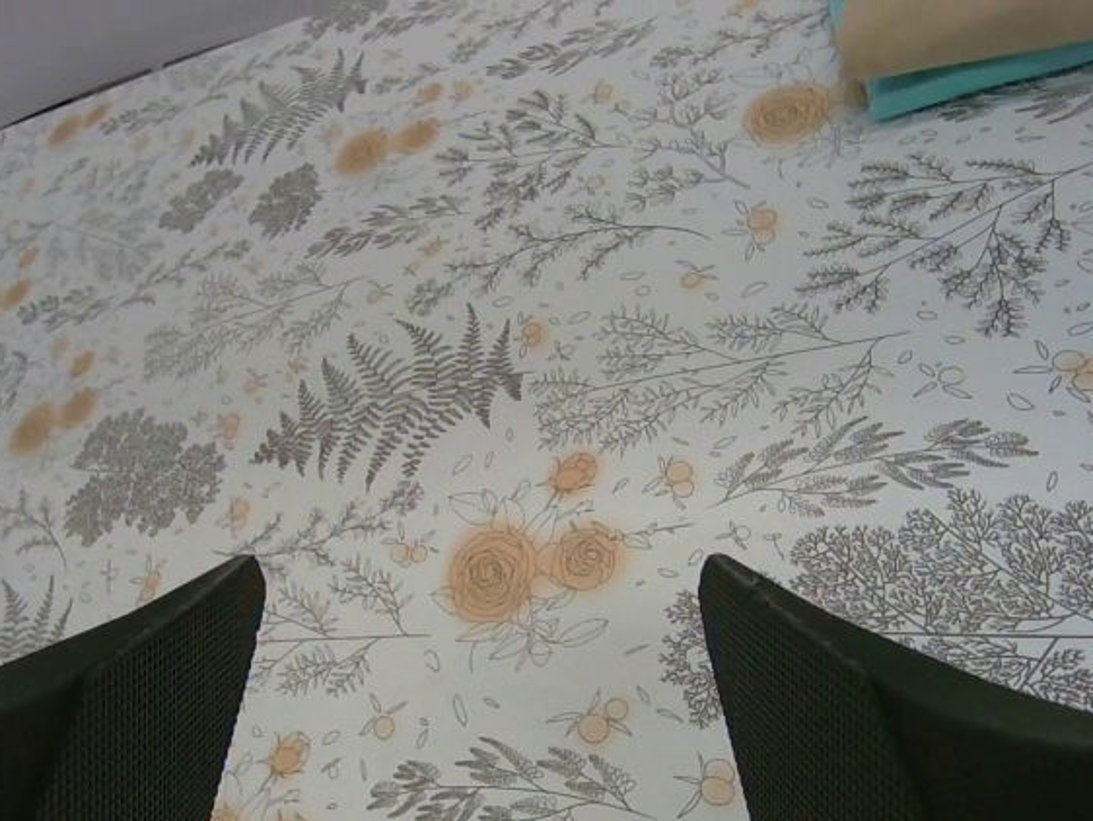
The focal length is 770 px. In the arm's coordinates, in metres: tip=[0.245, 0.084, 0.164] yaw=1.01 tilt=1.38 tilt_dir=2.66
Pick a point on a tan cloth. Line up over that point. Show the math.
Tan cloth: pixel (885, 37)
Going straight down, the gripper lands at: (657, 715)
Gap right in the image ~ 0.133 m
Gap up in the image ~ 0.256 m
Image right, in the arm's axes = (cos(yaw), sin(yaw)) = (cos(1.01), sin(1.01)) = (0.532, 0.847)
Image up, in the arm's axes = (-sin(yaw), cos(yaw)) = (-0.847, 0.532)
Move = gap right * image right + gap up * image up = 0.133 * (0.532, 0.847) + 0.256 * (-0.847, 0.532) = (-0.146, 0.249) m
Goal = tip + move = (0.245, 0.084) + (-0.146, 0.249) = (0.099, 0.333) m
Distance to move = sqrt((-0.146)**2 + 0.249**2) = 0.289 m
Lined up already (within 0.02 m)? 0.289 >= 0.02, so no
